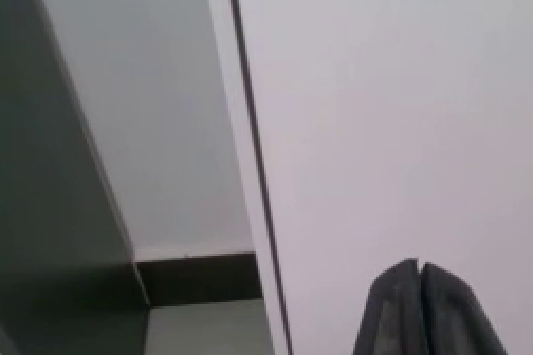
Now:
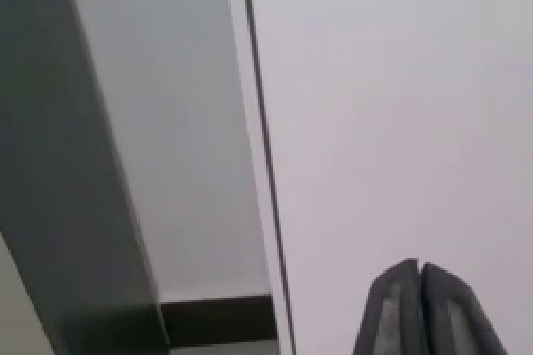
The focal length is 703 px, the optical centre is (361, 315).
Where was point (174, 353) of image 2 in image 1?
[155, 314]
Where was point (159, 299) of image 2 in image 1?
[135, 257]
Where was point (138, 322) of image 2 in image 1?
[112, 279]
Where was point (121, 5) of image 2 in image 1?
out of view
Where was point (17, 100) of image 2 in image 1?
out of view
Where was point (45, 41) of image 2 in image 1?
out of view
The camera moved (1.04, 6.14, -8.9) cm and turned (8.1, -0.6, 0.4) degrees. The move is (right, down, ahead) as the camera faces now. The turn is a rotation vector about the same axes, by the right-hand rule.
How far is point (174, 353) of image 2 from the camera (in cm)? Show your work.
Match in image 1: (155, 314)
Lens distortion: small
Without the rotation = (155, 314) rotated by (-8.1, 0.6, -0.4) degrees = (161, 415)
Disparity in y = 415 - 353 = 62 px
Pixels from centre = 415 - 315 = 100 px
Depth = (focal length * move down - pixels from centre * move ahead) / disparity = (703 * 6.14 - 100 * (-8.9)) / 62 = (4316.42 - (-890)) / 62 = 5206.42 / 62 = 84.0 cm
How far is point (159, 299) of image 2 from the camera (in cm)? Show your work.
Match in image 1: (135, 257)
Lens distortion: small
Without the rotation = (135, 257) rotated by (-8.1, 0.6, -0.4) degrees = (143, 358)
Disparity in y = 358 - 299 = 59 px
Pixels from centre = 358 - 315 = 43 px
Depth = (focal length * move down - pixels from centre * move ahead) / disparity = (703 * 6.14 - 43 * (-8.9)) / 59 = (4316.42 - (-382.7)) / 59 = 4699.12 / 59 = 79.6 cm
